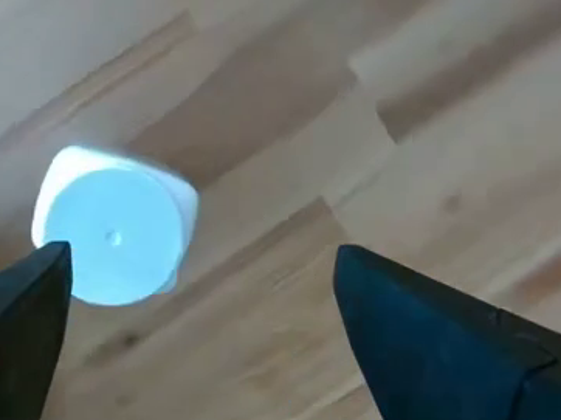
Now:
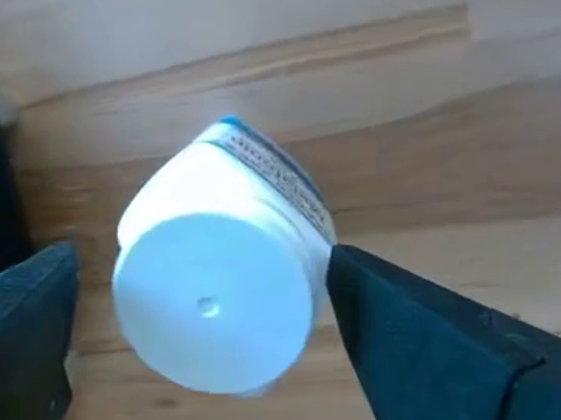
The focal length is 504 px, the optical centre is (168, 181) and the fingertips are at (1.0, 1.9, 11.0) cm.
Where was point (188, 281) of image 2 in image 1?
[96, 222]
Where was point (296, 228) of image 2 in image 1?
[159, 175]
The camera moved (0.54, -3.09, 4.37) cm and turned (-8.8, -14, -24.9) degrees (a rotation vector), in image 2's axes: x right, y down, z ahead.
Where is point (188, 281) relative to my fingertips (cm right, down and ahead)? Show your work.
Match in image 1: (96, 222)
Lens distortion: small
Corrected for the turn = (96, 222) rotated by (8.8, 14, 24.9) degrees = (222, 139)
Disparity in y = 139 − 281 = -142 px
Pixels from centre = 139 − 181 = -42 px
Depth = (focal length × move down − pixels from centre × move ahead) / disparity = (504 × (-3.09) − (-42) × 4.37) / (-142) = (-1557.36 − (-183.54)) / (-142) = -1373.82 / (-142) = 9.7 cm
Right of the camera = (x − centre x) × depth / focal length = (188 − 168) × 9.7 / 504 = 0.4 cm
Down from the camera = (y − centre y) × depth / focal length = (281 − 181) × 9.7 / 504 = 1.9 cm
Offset = (right, down, depth) − fingertips = (0.4, 1.9, 9.7) − (1.0, 1.9, 11.0) = (-0.6, 0.0, -1.3) cm
Would closing now pinch that exact spot? yes
